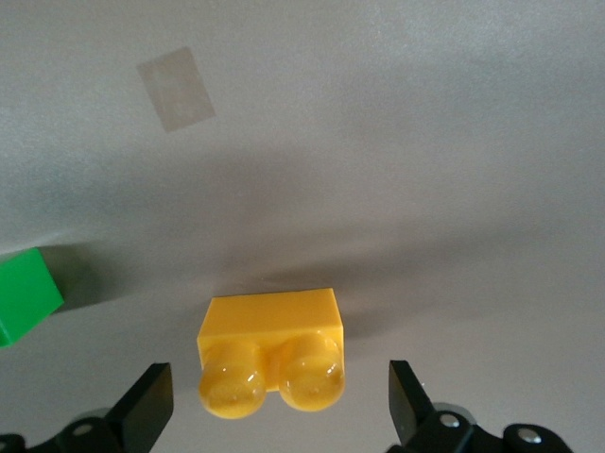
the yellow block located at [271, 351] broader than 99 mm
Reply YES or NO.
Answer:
NO
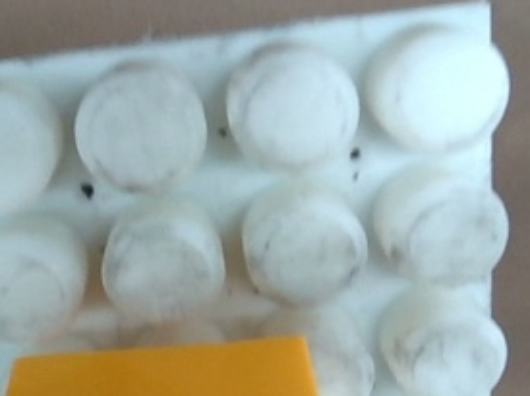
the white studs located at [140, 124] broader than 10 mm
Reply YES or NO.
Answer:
YES
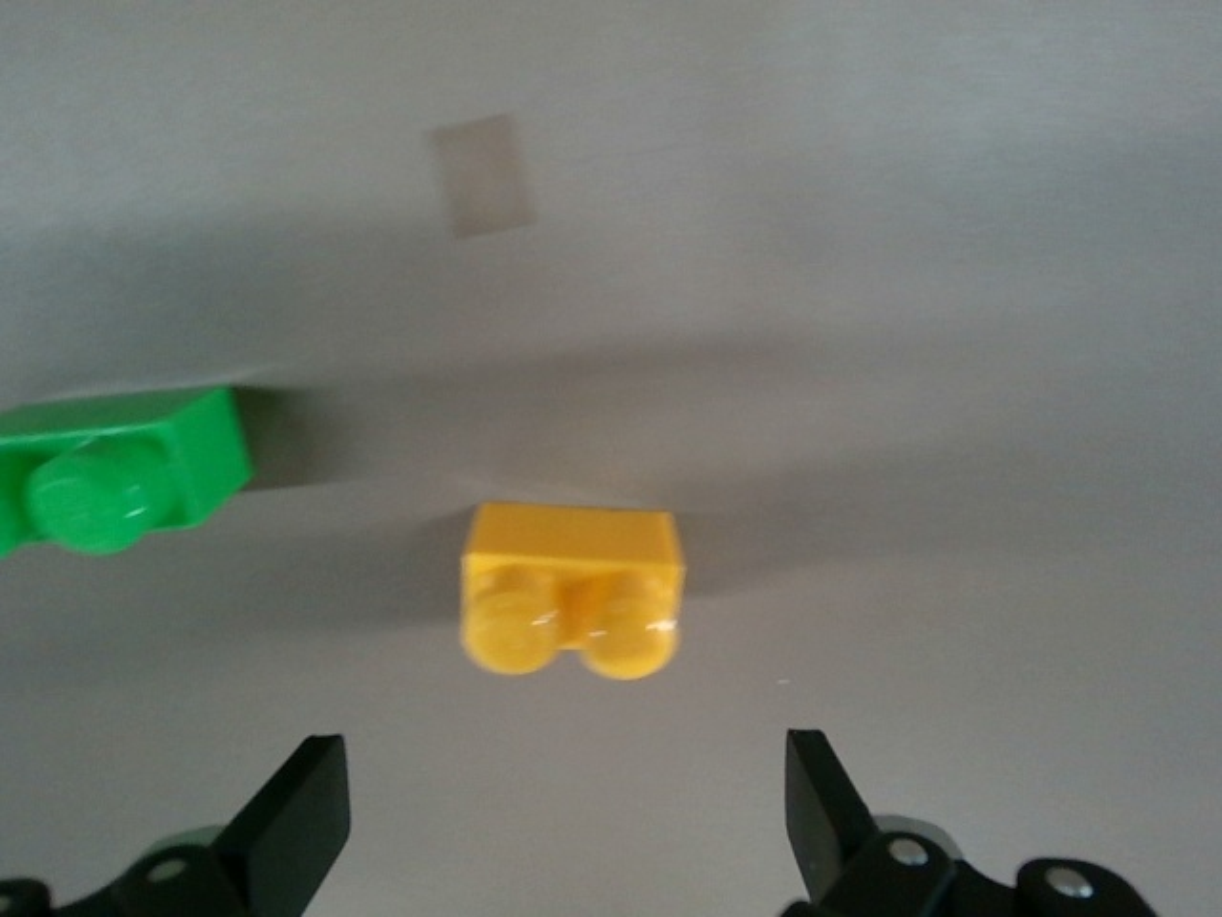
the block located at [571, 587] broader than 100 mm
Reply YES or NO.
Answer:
NO
